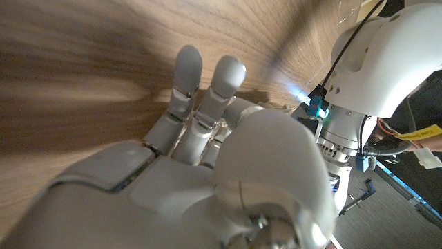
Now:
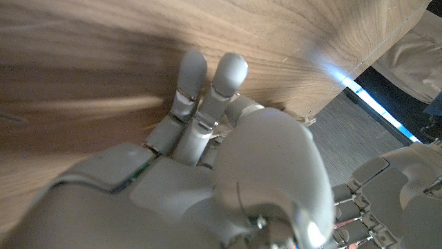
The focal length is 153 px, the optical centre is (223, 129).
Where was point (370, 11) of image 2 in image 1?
[304, 41]
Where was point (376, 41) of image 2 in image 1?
[317, 66]
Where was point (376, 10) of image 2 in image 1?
[309, 41]
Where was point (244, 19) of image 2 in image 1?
[180, 41]
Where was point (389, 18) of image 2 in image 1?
[322, 48]
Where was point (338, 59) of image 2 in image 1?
[286, 79]
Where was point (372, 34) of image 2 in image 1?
[312, 60]
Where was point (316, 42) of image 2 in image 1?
[262, 64]
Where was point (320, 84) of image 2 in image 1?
[275, 100]
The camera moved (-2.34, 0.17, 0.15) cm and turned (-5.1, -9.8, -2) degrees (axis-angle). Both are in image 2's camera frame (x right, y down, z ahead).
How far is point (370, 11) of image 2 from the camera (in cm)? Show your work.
In image 1: (304, 41)
Lens distortion: small, but non-square pixels can throw off triangulation
Depth ≈ 20.8 cm
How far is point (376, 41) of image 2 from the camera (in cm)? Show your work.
In image 1: (317, 66)
Lens distortion: small, but non-square pixels can throw off triangulation
Depth ≈ 35.6 cm
